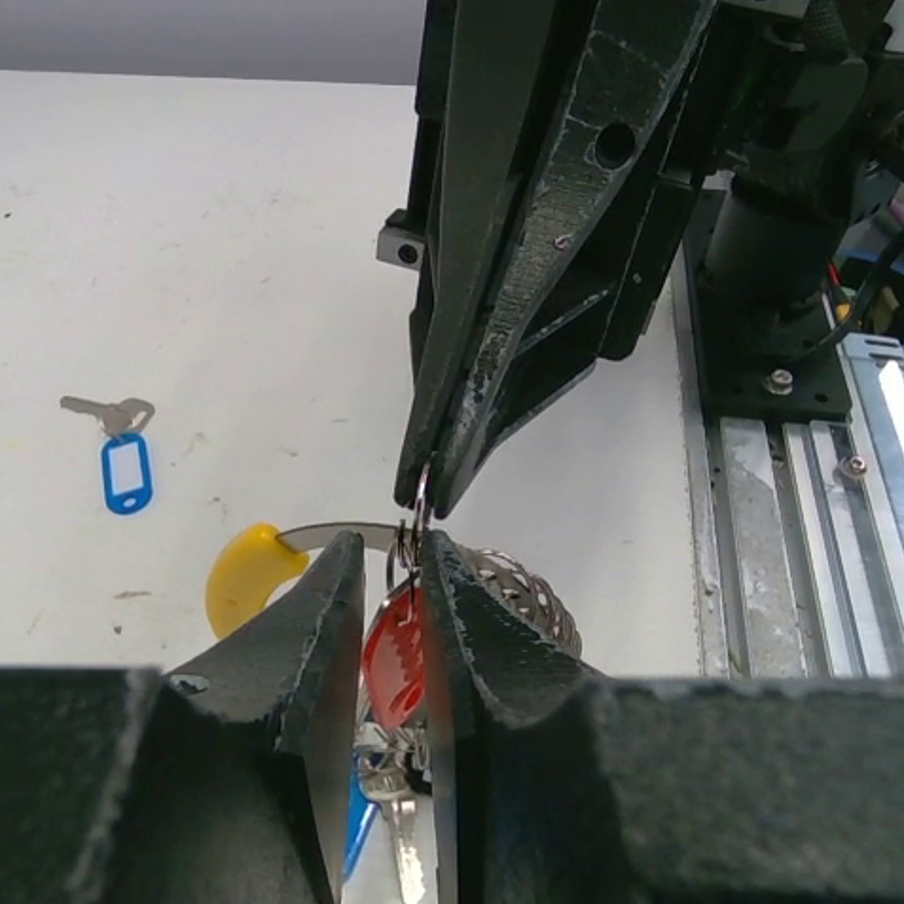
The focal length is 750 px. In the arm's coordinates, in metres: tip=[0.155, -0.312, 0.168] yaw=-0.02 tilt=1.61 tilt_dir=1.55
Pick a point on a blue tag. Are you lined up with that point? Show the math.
Blue tag: at (126, 459)
Going straight down, the gripper lands at: (417, 789)
Offset right in the picture: about -0.140 m
Offset up in the picture: about 0.151 m
Picture right, in the arm's axes = (cos(yaw), sin(yaw)) = (cos(-0.02), sin(-0.02)) = (1.000, -0.020)
Picture up, in the arm's axes = (-sin(yaw), cos(yaw)) = (0.020, 1.000)
Move = offset right * picture right + offset up * picture up = -0.140 * (1.000, -0.020) + 0.151 * (0.020, 1.000) = (-0.137, 0.154) m
New position = tip + move = (0.155, -0.312) + (-0.137, 0.154) = (0.018, -0.158) m
Distance to move = sqrt((-0.137)^2 + 0.154^2) = 0.206 m
Lined up (within 0.02 m)? 0.206 >= 0.02, so no
